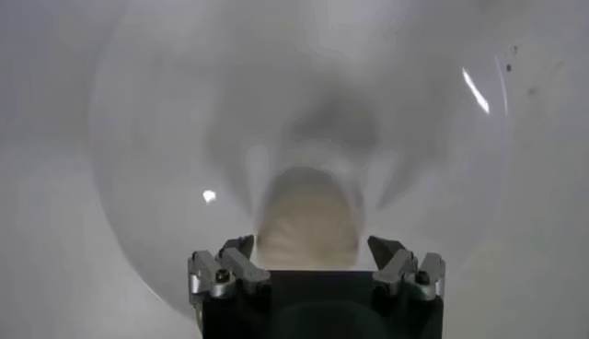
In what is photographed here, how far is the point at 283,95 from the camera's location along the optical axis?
0.240 metres

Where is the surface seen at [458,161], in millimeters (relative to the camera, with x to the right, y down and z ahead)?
(137, -10, 259)

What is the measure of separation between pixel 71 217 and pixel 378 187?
248 millimetres

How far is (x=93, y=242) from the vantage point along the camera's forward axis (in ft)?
0.791

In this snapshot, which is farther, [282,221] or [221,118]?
[282,221]

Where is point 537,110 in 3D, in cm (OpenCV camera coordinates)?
(21.3, -5.6, 26.9)

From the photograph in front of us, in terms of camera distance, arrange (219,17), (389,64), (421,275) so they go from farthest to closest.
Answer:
(389,64) → (219,17) → (421,275)

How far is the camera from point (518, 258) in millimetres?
285

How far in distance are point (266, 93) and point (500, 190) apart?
8.49 inches

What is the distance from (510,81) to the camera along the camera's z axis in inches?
10.38

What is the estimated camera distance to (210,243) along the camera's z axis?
247mm

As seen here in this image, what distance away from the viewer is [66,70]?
0.739 ft

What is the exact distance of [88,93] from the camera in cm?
22.9

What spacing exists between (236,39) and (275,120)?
0.066 meters

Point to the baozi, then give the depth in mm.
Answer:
[308, 221], 265 mm

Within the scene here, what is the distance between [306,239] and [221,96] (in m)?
0.136

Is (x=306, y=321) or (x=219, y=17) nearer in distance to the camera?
(x=306, y=321)

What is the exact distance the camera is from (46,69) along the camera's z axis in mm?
224
